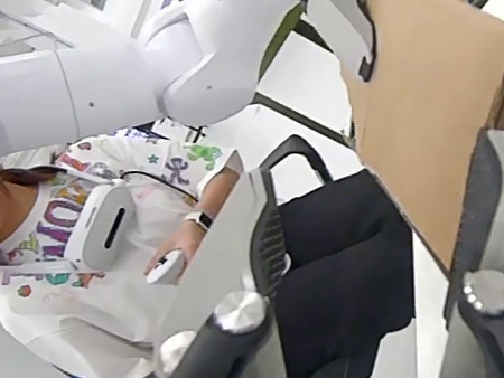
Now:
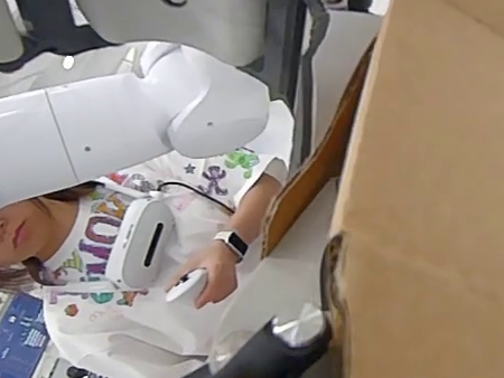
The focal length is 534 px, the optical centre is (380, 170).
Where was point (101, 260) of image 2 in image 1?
[59, 242]
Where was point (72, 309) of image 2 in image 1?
[25, 289]
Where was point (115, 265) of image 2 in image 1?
[75, 246]
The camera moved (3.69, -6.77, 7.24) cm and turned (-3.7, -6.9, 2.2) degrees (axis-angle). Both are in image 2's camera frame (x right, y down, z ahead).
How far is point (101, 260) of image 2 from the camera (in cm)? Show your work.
Same point in image 1: (59, 242)
Lens distortion: too large to triangulate
Depth by eye ≈ 85.8 cm
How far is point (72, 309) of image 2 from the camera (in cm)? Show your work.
Same point in image 1: (25, 289)
Lens distortion: too large to triangulate
Depth by eye ≈ 84.3 cm
